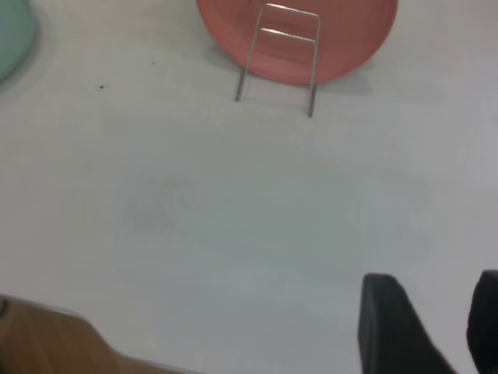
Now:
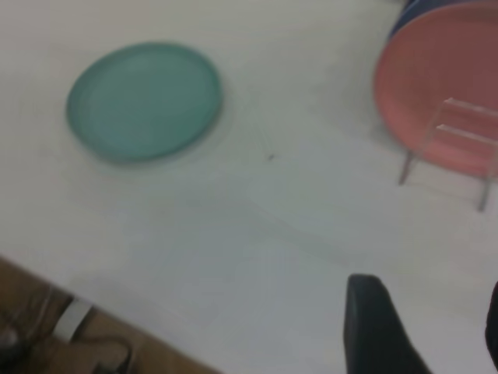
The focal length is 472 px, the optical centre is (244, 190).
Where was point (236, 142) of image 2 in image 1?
[61, 74]
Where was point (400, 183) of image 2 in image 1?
[235, 100]
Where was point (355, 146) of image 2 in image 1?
[190, 68]
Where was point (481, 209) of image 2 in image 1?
[310, 115]
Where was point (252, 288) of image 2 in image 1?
[96, 221]
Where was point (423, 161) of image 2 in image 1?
[255, 77]
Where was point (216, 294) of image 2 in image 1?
[56, 233]
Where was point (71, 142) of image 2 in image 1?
out of view
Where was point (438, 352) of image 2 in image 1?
[284, 247]
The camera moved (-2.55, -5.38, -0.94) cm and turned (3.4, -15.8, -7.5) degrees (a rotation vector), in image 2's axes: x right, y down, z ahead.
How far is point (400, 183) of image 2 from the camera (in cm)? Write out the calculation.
Same point in image 1: (235, 100)
Lens distortion: small
Corrected for the turn = (235, 100) rotated by (-3.4, 15.8, 7.5) degrees = (378, 134)
Disparity in y = 134 - 183 = -49 px
Pixels from centre = 134 - 190 = -56 px
Depth = (focal length * move down - pixels from centre * move ahead) / disparity = (472 * (-5.38) - (-56) * (-0.94)) / (-49) = (-2539.36 - 52.64) / (-49) = -2592 / (-49) = 52.9 cm
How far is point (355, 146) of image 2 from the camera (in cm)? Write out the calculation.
Same point in image 1: (190, 68)
Lens distortion: small
Corrected for the turn = (190, 68) rotated by (-3.4, 15.8, 7.5) degrees = (335, 99)
Disparity in y = 99 - 146 = -47 px
Pixels from centre = 99 - 190 = -91 px
Depth = (focal length * move down - pixels from centre * move ahead) / disparity = (472 * (-5.38) - (-91) * (-0.94)) / (-47) = (-2539.36 - 85.54) / (-47) = -2624.9 / (-47) = 55.8 cm
